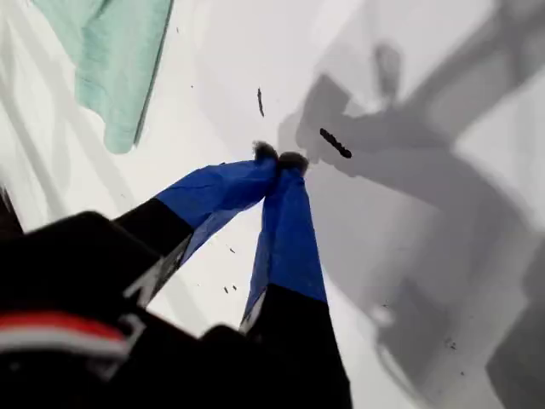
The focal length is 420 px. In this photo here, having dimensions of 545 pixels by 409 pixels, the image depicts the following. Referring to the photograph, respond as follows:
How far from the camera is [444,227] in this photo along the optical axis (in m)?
0.137

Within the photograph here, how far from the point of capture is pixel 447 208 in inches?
5.27

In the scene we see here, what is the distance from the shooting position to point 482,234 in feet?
0.422

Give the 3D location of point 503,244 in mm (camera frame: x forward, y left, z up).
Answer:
(125, -69, -12)

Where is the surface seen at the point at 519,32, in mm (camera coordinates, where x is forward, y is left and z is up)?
(104, -62, 43)

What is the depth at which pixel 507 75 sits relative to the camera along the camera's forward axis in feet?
0.358

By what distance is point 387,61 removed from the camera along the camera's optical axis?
13.2 cm

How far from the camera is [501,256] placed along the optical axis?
0.416ft

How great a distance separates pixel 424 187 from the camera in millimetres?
137

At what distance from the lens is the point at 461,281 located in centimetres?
13.9

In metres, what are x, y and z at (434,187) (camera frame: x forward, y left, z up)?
(0.135, -0.053, 0.005)

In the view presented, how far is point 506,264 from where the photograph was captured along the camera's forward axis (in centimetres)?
12.7
